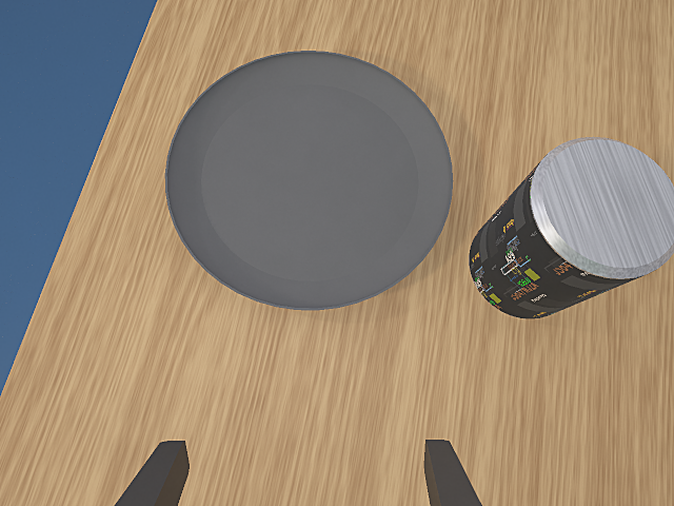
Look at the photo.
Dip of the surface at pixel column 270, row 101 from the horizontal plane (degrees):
0
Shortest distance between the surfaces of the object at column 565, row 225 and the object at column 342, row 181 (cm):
2.3
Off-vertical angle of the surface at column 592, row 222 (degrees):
90
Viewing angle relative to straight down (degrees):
18
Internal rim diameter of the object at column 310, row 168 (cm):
19.4
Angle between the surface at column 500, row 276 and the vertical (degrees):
0
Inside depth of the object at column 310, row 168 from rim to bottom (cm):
1.1
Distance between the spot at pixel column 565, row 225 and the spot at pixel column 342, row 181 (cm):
16.2
